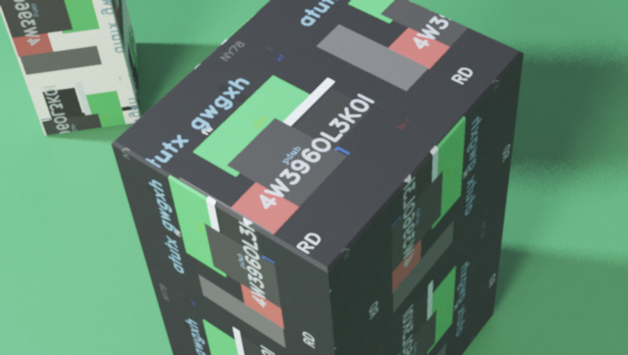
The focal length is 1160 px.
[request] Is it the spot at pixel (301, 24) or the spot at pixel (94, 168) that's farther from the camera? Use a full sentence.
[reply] Comparing the spot at pixel (94, 168) and the spot at pixel (301, 24), the more distant object is the spot at pixel (94, 168).
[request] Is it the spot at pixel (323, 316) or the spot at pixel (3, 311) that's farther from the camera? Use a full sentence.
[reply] Comparing the spot at pixel (3, 311) and the spot at pixel (323, 316), the more distant object is the spot at pixel (3, 311).
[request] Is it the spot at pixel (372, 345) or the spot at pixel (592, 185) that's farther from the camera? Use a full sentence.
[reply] Comparing the spot at pixel (592, 185) and the spot at pixel (372, 345), the more distant object is the spot at pixel (592, 185).
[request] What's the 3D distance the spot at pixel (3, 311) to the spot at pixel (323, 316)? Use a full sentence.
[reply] Measured in 3D, the distance from the spot at pixel (3, 311) to the spot at pixel (323, 316) is 6.7 inches.
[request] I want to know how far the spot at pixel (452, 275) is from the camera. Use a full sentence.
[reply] From the lens, the spot at pixel (452, 275) is about 13.0 inches away.
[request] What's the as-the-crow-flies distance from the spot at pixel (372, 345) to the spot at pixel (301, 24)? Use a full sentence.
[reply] A string stretched from the spot at pixel (372, 345) to the spot at pixel (301, 24) would measure 3.4 inches.
